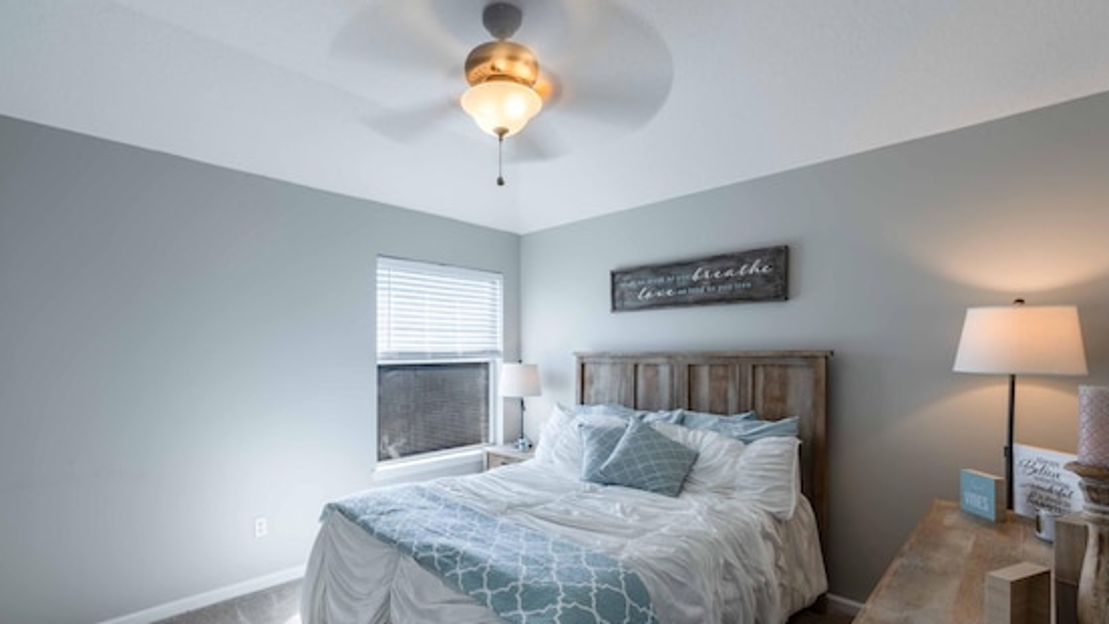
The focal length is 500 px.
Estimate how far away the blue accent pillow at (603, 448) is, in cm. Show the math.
Edges: (599, 422), (599, 481)
Actual size ≈ 35.2 cm
Size in the image = 481 − 422 = 59 px
Depth = focal length × actual size ÷ size in the image = 500 × 35.2 ÷ 59 = 298.3 cm
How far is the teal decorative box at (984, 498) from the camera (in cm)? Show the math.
Edges: (981, 471), (981, 519)
Actual size ≈ 19.1 cm
Size in the image = 519 − 471 = 48 px
Depth = focal length × actual size ÷ size in the image = 500 × 19.1 ÷ 48 = 199.0 cm
